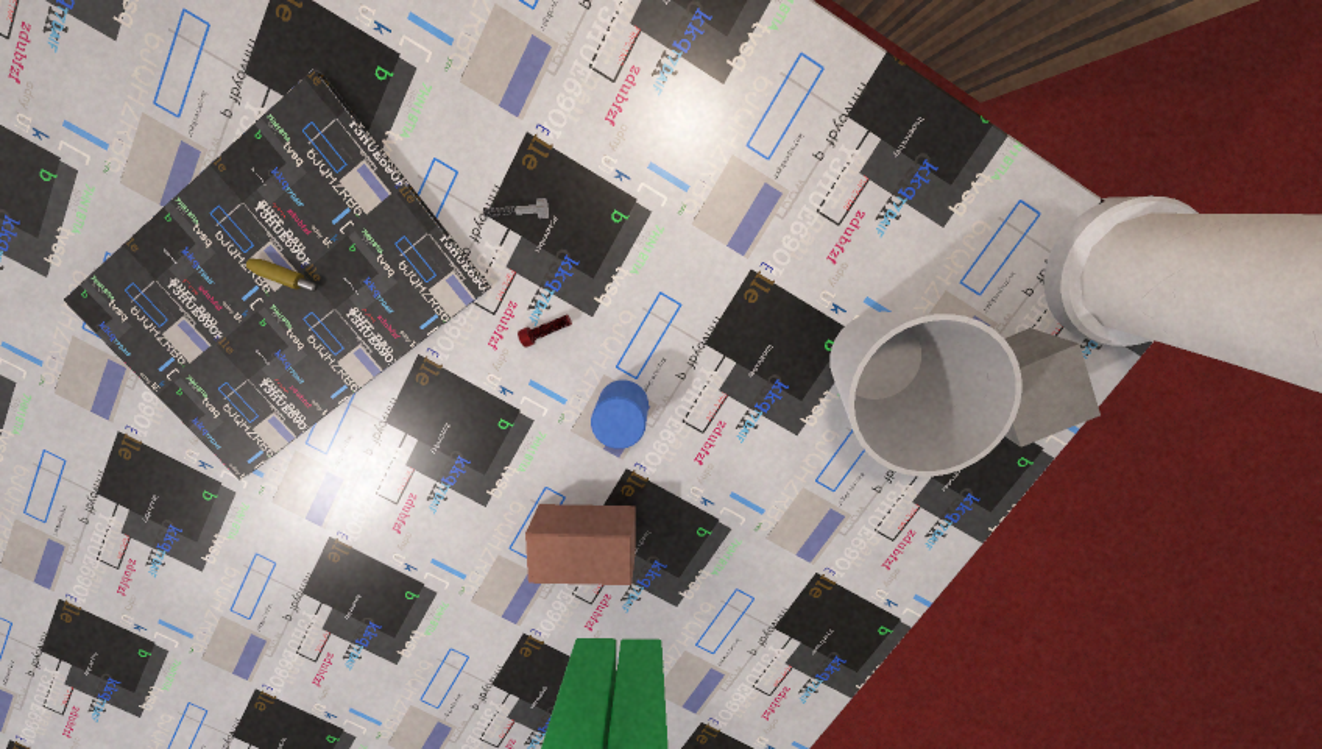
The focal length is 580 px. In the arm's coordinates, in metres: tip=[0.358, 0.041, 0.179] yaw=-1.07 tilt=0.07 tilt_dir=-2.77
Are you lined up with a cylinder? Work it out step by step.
Cylinder: at (621, 414)
Spot straight below the gripper: (656, 361)
Gap right in the picture ≈ -0.021 m
Gap up in the picture ≈ -0.023 m
Picture right, in the arm's axes = (cos(yaw), sin(yaw)) = (cos(-1.07), sin(-1.07)) = (0.480, -0.877)
Picture up, in the arm's axes = (-sin(yaw), cos(yaw)) = (0.877, 0.480)
Move = gap right * picture right + gap up * picture up = -0.021 * (0.480, -0.877) + (-0.023) * (0.877, 0.480) = (-0.030, 0.007) m
New position = tip + move = (0.358, 0.041) + (-0.030, 0.007) = (0.328, 0.048) m
Distance to move = sqrt((-0.030)^2 + 0.007^2) = 0.031 m
Lined up (within 0.02 m)? 0.031 >= 0.02, so no
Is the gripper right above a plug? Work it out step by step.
Plug: at (279, 275)
Spot straight below the gripper: (656, 361)
Gap right in the picture ≈ -0.234 m
Gap up in the picture ≈ 0.057 m
Picture right, in the arm's axes = (cos(yaw), sin(yaw)) = (cos(-1.07), sin(-1.07)) = (0.480, -0.877)
Picture up, in the arm's axes = (-sin(yaw), cos(yaw)) = (0.877, 0.480)
Move = gap right * picture right + gap up * picture up = -0.234 * (0.480, -0.877) + 0.057 * (0.877, 0.480) = (-0.062, 0.233) m
New position = tip + move = (0.358, 0.041) + (-0.062, 0.233) = (0.296, 0.274) m
Distance to move = sqrt((-0.062)^2 + 0.233^2) = 0.241 m
Lined up (within 0.02 m)? 0.241 >= 0.02, so no
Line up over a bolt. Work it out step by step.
Bolt: at (541, 331)
Spot straight below the gripper: (656, 361)
Gap right in the picture ≈ -0.074 m
Gap up in the picture ≈ 0.022 m
Picture right, in the arm's axes = (cos(yaw), sin(yaw)) = (cos(-1.07), sin(-1.07)) = (0.480, -0.877)
Picture up, in the arm's axes = (-sin(yaw), cos(yaw)) = (0.877, 0.480)
Move = gap right * picture right + gap up * picture up = -0.074 * (0.480, -0.877) + 0.022 * (0.877, 0.480) = (-0.016, 0.075) m
New position = tip + move = (0.358, 0.041) + (-0.016, 0.075) = (0.342, 0.116) m
Distance to move = sqrt((-0.016)^2 + 0.075^2) = 0.077 m
Already lined up (within 0.02 m)? 0.077 >= 0.02, so no
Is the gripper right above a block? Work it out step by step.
Block: at (582, 545)
Spot straight below the gripper: (656, 361)
Gap right in the picture ≈ -0.048 m
Gap up in the picture ≈ -0.114 m
Picture right, in the arm's axes = (cos(yaw), sin(yaw)) = (cos(-1.07), sin(-1.07)) = (0.480, -0.877)
Picture up, in the arm's axes = (-sin(yaw), cos(yaw)) = (0.877, 0.480)
Move = gap right * picture right + gap up * picture up = -0.048 * (0.480, -0.877) + (-0.114) * (0.877, 0.480) = (-0.123, -0.013) m
New position = tip + move = (0.358, 0.041) + (-0.123, -0.013) = (0.235, 0.028) m
Distance to move = sqrt((-0.123)^2 + (-0.013)^2) = 0.124 m
Lined up (within 0.02 m)? 0.124 >= 0.02, so no
